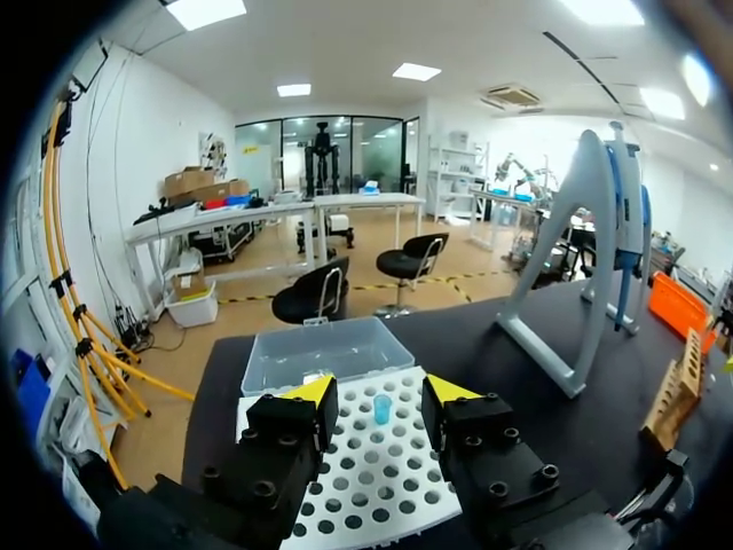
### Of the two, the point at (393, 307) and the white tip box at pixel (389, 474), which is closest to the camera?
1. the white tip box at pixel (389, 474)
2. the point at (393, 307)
1

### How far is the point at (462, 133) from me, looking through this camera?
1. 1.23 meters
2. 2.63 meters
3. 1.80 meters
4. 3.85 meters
4

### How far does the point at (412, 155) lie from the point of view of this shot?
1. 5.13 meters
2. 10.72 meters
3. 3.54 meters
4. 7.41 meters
1

